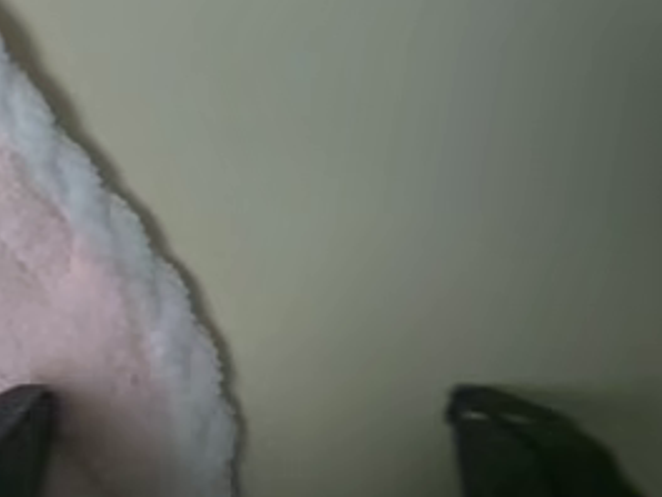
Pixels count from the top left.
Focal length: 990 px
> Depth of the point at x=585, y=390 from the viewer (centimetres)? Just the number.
13.2
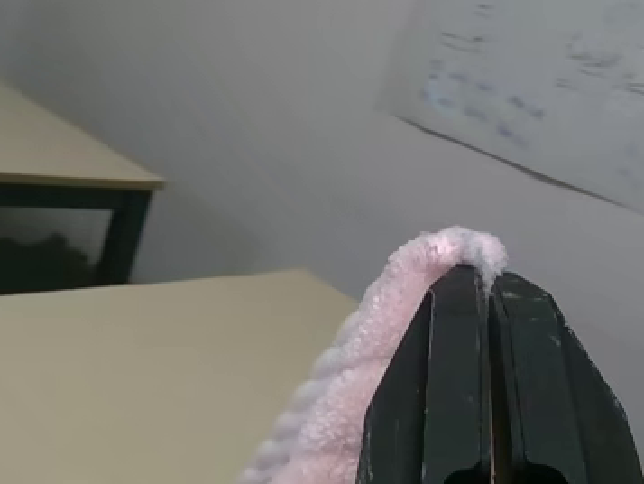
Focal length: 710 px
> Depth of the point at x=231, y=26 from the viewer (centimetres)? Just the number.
184.3
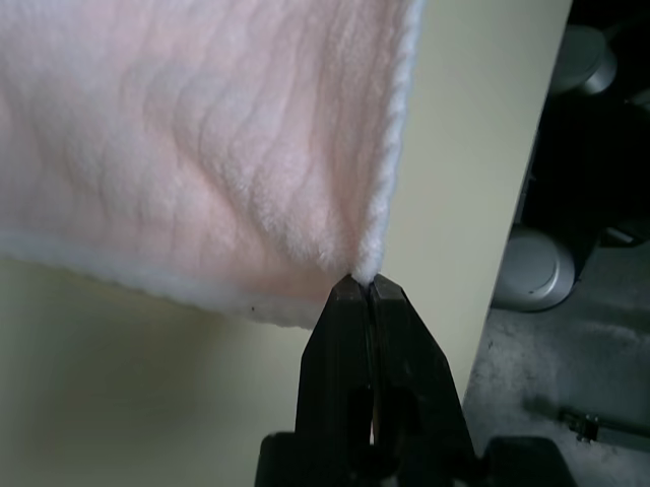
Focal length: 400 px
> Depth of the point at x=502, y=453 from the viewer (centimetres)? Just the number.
7.2
